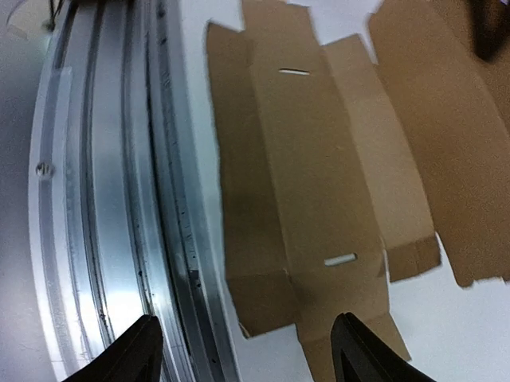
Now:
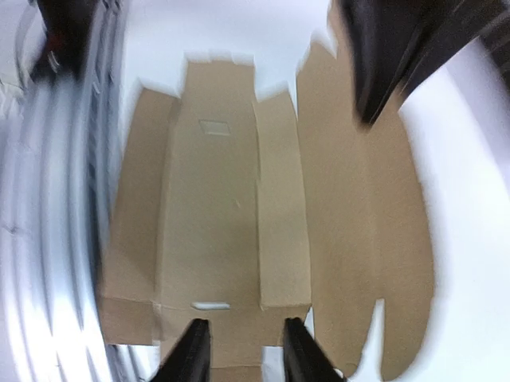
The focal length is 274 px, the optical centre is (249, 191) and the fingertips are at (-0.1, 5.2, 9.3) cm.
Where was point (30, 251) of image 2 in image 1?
[68, 197]
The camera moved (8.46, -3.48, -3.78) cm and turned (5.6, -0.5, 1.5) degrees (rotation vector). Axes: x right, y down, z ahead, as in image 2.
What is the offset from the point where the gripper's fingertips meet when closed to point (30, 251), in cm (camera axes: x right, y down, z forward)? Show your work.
Match in image 1: (68, 197)
Lens distortion: too large to triangulate
Depth by eye ≈ 19.7 cm
Right of the camera ≈ -20.6 cm
Down from the camera ≈ 5.6 cm
From the fingertips = (right, down, depth) − fingertips = (-20.6, 5.6, 19.7) − (-0.1, 5.2, 9.3) = (-20.5, 0.4, 10.4) cm
Would closing now pinch that exact spot? no
